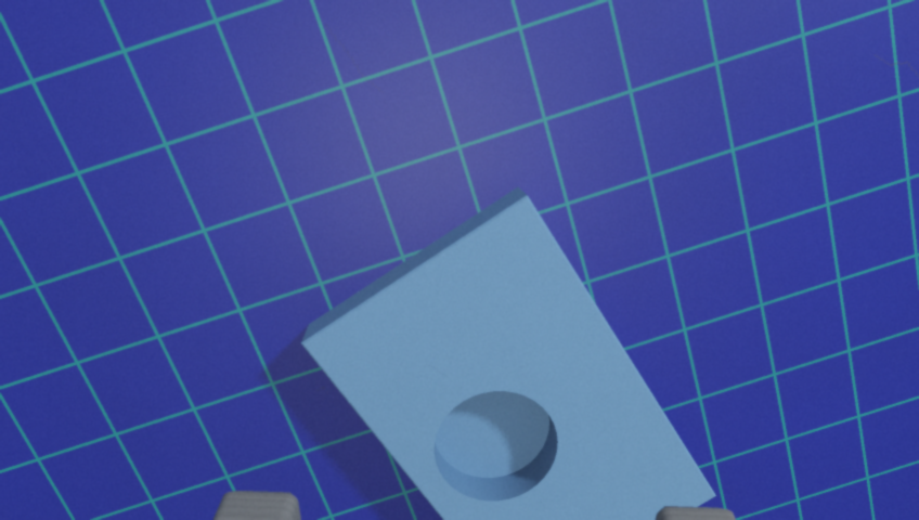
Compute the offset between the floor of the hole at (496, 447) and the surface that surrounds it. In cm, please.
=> 1.0
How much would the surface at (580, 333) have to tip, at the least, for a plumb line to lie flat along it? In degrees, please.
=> 90
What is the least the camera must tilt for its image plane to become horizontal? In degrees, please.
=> 16
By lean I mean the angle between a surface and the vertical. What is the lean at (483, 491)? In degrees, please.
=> 0
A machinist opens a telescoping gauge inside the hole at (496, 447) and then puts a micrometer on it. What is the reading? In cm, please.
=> 3.2
